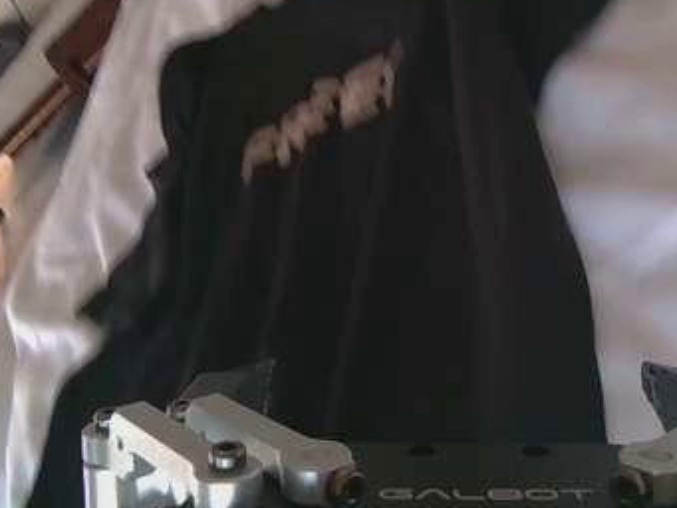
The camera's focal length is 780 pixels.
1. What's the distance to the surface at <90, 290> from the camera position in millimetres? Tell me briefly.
734 mm or so.
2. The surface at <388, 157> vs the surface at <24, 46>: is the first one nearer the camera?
yes
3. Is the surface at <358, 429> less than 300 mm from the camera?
no
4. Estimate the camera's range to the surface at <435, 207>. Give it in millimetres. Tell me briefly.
Roughly 414 mm.
